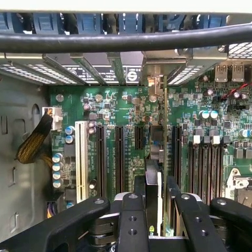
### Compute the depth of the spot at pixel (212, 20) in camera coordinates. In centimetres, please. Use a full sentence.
Along the camera's viewing axis, the spot at pixel (212, 20) is 9.6 centimetres out.

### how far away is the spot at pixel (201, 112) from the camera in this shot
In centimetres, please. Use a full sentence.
The camera is separated from the spot at pixel (201, 112) by 22.0 centimetres.

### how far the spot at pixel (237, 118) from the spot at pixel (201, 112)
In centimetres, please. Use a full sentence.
Measured in 3D, the distance from the spot at pixel (237, 118) to the spot at pixel (201, 112) is 4.3 centimetres.

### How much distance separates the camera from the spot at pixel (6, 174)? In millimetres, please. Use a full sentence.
From the lens, the spot at pixel (6, 174) is about 166 millimetres away.

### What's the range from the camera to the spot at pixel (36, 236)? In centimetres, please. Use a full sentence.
Relative to the camera, the spot at pixel (36, 236) sits at a depth of 7.8 centimetres.

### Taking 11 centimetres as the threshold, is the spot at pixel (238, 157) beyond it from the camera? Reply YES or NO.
YES.

